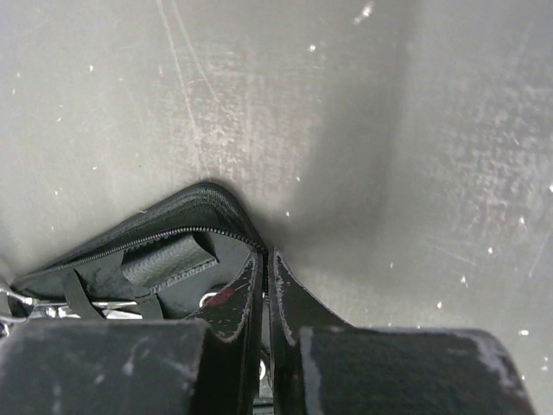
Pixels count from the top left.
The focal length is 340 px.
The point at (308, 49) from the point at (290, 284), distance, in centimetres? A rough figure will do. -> Around 8 centimetres.
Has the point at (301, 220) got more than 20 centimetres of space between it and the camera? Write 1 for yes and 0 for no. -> 0
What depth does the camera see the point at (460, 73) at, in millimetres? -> Its depth is about 102 millimetres.
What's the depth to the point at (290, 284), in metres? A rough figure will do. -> Depth: 0.10 metres.
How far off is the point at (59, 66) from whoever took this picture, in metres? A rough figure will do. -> It's roughly 0.15 metres from the lens.
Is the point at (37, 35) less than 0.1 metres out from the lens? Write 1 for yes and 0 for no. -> 0
